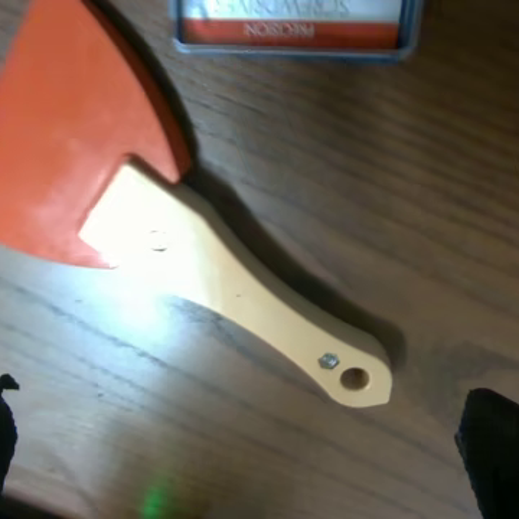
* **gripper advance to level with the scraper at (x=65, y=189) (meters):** 0.09
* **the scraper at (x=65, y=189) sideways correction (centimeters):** 6 left
